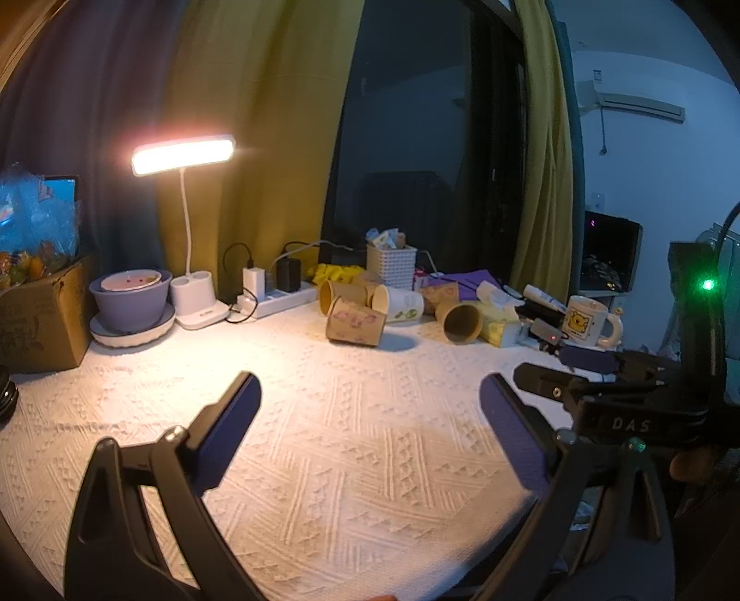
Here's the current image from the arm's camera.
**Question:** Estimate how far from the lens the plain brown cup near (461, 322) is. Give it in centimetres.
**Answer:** 49.5 cm

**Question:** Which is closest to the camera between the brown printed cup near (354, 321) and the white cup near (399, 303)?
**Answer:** the brown printed cup

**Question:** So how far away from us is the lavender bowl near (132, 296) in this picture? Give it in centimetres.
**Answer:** 31.8 cm

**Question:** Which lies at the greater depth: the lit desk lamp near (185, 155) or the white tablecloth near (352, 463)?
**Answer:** the lit desk lamp

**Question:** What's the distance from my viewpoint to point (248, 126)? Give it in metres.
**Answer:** 0.459 m

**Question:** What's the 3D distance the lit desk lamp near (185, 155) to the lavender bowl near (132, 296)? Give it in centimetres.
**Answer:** 22.1 cm

